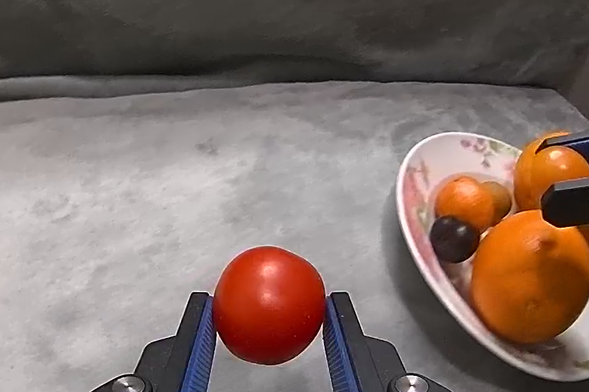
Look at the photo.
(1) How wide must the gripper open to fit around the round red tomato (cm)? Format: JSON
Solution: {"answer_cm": 2.9}
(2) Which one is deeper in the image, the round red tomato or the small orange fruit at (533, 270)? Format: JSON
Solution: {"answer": "small orange fruit"}
